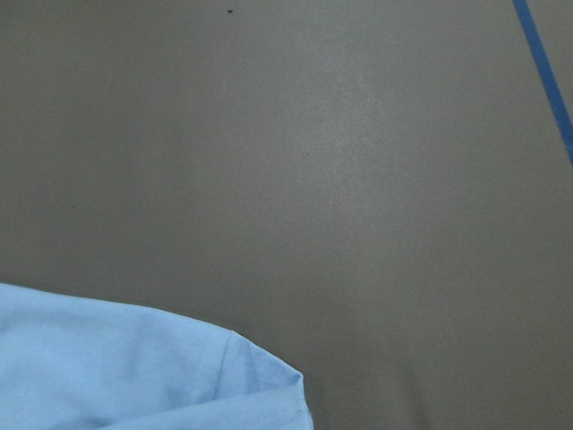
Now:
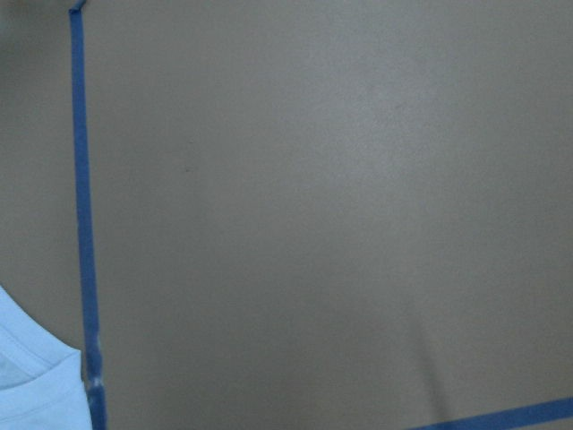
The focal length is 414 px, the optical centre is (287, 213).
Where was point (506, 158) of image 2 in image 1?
[412, 216]
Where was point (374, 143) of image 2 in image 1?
[278, 190]
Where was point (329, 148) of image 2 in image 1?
[231, 192]
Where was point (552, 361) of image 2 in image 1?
out of view
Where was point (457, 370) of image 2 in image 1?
out of view
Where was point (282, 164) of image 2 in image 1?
[178, 206]
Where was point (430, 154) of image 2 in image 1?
[334, 206]
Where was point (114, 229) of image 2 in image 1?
out of view
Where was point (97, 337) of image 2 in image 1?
out of view
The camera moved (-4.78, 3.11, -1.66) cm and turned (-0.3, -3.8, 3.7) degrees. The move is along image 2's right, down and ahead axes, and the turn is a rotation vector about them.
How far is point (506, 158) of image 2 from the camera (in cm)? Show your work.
Match in image 1: (412, 216)
Lens distortion: small
Without the rotation = (412, 216) rotated by (0.3, 3.8, -3.7) degrees = (442, 205)
Parallax in x = 442 - 506 = -64 px
Pixels from centre = 442 - 287 = 155 px
Depth = (focal length × move right - pixels from centre × move ahead) / parallax = (414 × (-4.78) - 155 × (-1.66)) / (-64) = (-1978.92 - (-257.3)) / (-64) = -1721.62 / (-64) = 26.9 cm
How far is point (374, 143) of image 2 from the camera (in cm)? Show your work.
Match in image 1: (278, 190)
Lens distortion: small
Without the rotation = (278, 190) rotated by (0.3, 3.8, -3.7) degrees = (304, 188)
Parallax in x = 304 - 374 = -70 px
Pixels from centre = 304 - 287 = 17 px
Depth = (focal length × move right - pixels from centre × move ahead) / parallax = (414 × (-4.78) - 17 × (-1.66)) / (-70) = (-1978.92 - (-28.22)) / (-70) = -1950.7 / (-70) = 27.9 cm
